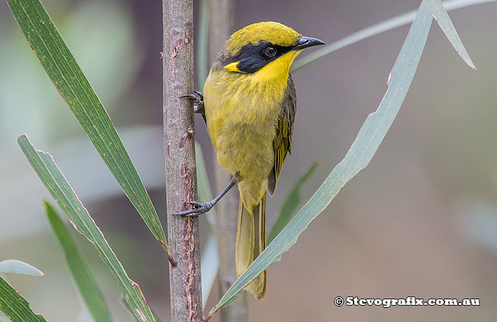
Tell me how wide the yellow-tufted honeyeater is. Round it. about 6 centimeters
